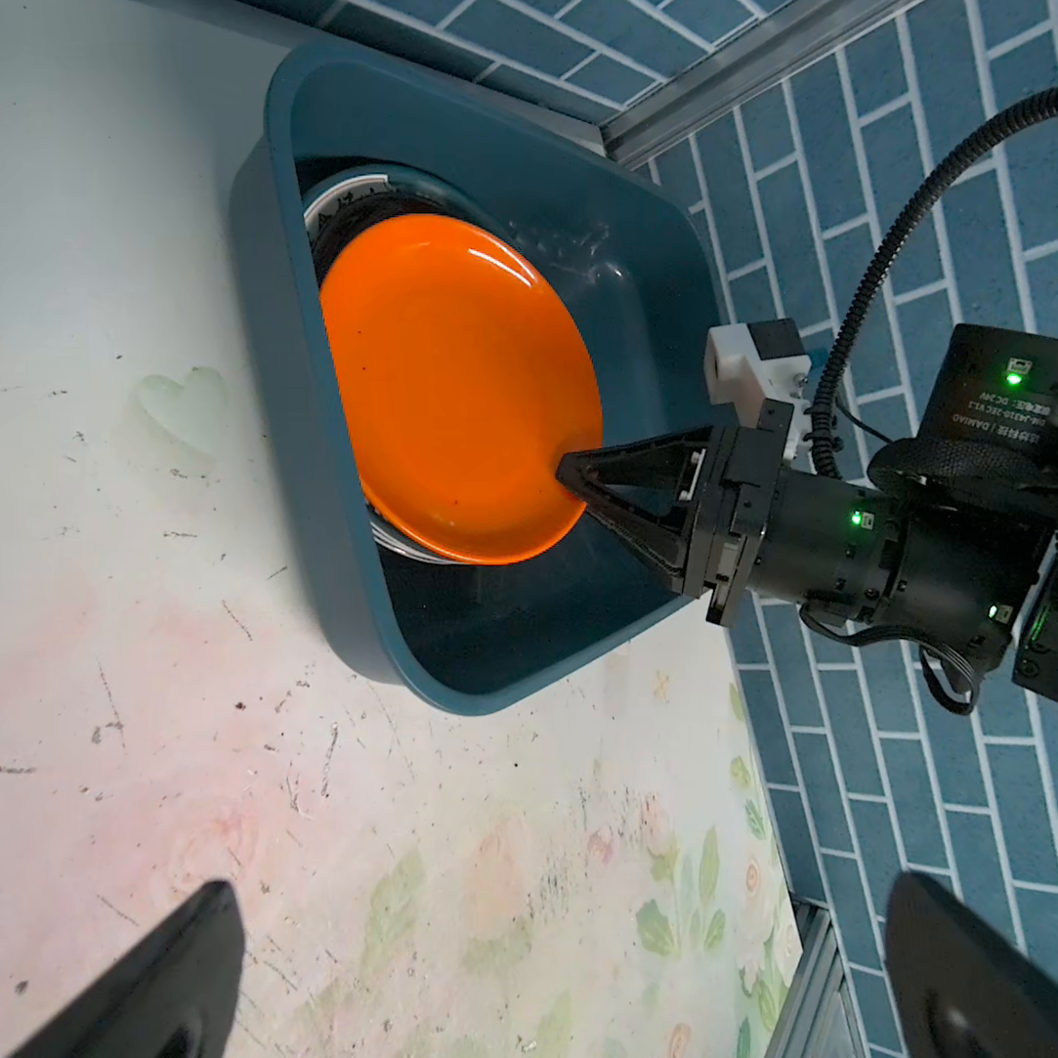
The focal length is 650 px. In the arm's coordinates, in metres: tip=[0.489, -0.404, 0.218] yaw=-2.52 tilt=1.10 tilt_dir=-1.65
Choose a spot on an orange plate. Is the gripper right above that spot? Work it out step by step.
Orange plate: at (459, 352)
Going straight down, the gripper lands at: (91, 793)
Error right in the picture ≈ 0.105 m
Error up in the picture ≈ 0.176 m
Picture right, in the arm's axes = (cos(yaw), sin(yaw)) = (cos(-2.52), sin(-2.52)) = (-0.813, -0.582)
Picture up, in the arm's axes = (-sin(yaw), cos(yaw)) = (0.582, -0.813)
Move = error right * picture right + error up * picture up = 0.105 * (-0.813, -0.582) + 0.176 * (0.582, -0.813) = (0.017, -0.204) m
Target = tip + move = (0.489, -0.404) + (0.017, -0.204) = (0.506, -0.608) m
Distance to move = sqrt(0.017^2 + (-0.204)^2) = 0.205 m
Lined up (within 0.02 m)? 0.205 >= 0.02, so no
